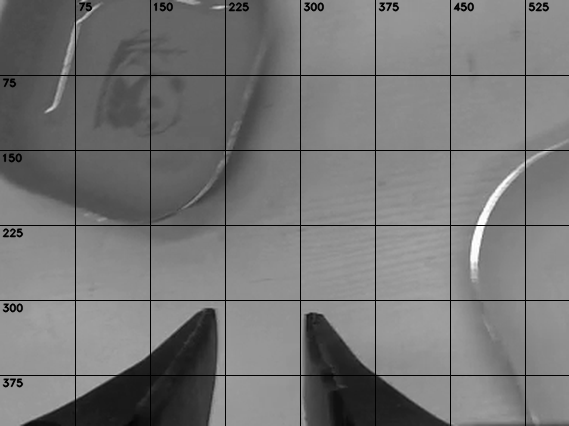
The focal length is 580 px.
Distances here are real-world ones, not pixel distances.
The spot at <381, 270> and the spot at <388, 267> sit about 4 millimetres from each other.
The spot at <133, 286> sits 296 millimetres from the camera.
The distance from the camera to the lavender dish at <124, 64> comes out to 315 millimetres.
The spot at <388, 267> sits 263 millimetres from the camera.
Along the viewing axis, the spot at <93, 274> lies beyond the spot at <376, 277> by 40 millimetres.
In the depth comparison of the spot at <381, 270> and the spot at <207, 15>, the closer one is the spot at <381, 270>.
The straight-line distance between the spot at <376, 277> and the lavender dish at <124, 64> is 176 millimetres.
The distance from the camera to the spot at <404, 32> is 279 millimetres.
